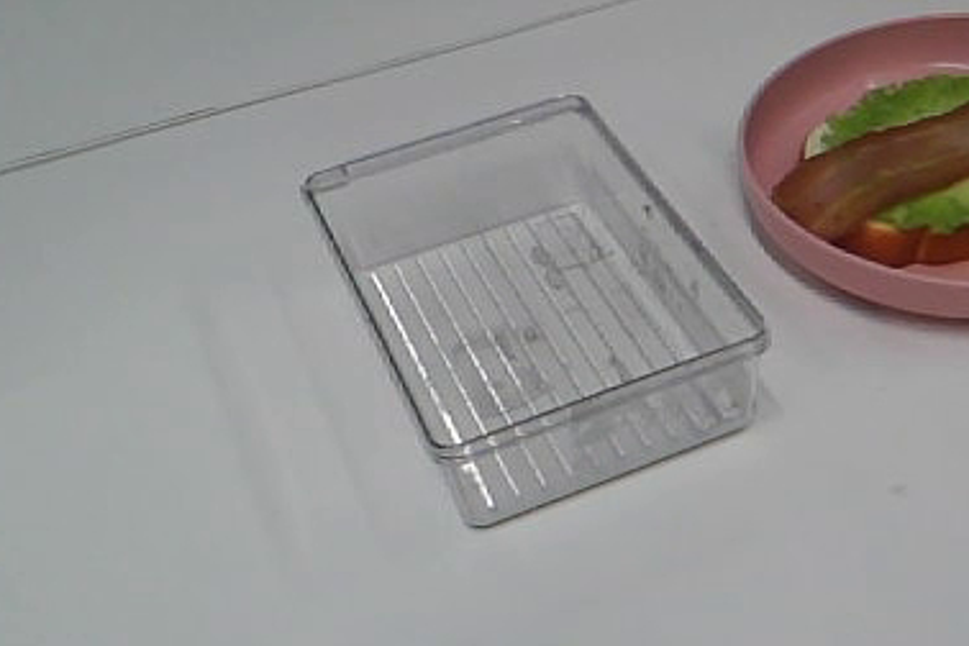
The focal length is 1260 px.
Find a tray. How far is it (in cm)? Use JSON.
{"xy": [567, 339], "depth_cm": 54.3}
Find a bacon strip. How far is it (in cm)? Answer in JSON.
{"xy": [885, 167], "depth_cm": 54.9}
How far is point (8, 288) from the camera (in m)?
0.587
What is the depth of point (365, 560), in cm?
46.8
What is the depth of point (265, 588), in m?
0.462
